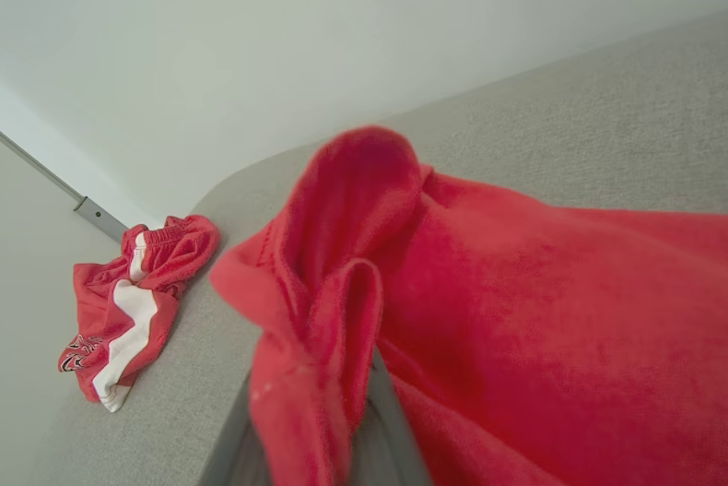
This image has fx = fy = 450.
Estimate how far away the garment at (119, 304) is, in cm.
41.6
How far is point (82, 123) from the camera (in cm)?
90.4
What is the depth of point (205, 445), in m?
0.27
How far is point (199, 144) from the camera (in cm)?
80.5
